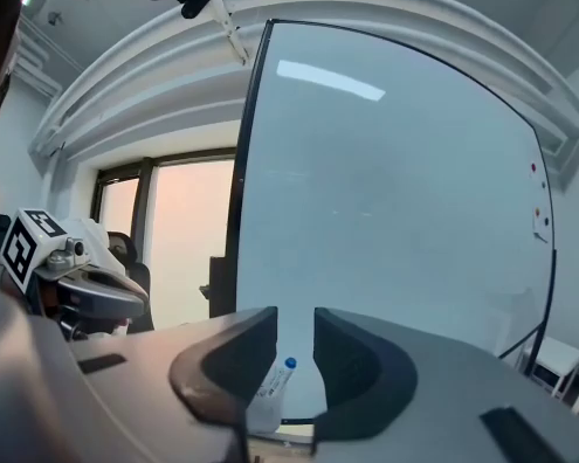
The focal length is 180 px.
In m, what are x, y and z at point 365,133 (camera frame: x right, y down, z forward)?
(0.132, -0.171, 0.268)

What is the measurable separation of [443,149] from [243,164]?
399mm

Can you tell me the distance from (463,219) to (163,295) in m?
1.819

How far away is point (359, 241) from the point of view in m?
0.260

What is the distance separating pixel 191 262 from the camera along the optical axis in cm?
123.5

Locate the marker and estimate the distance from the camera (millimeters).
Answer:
[284,367], 246 millimeters

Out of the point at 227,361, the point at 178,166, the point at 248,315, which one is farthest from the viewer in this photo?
the point at 178,166

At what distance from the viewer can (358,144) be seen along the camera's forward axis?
0.874ft

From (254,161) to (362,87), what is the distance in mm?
266

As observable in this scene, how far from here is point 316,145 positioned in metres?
0.264

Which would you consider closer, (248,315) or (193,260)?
(248,315)

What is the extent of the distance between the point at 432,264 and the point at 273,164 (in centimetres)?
32.8

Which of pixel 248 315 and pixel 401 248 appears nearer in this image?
pixel 248 315

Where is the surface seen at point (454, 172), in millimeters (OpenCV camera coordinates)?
(342, -121, 271)

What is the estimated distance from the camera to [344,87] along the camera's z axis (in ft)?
0.889

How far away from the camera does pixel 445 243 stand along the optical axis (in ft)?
0.869

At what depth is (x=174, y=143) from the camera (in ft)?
3.460

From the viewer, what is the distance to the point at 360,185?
263 mm
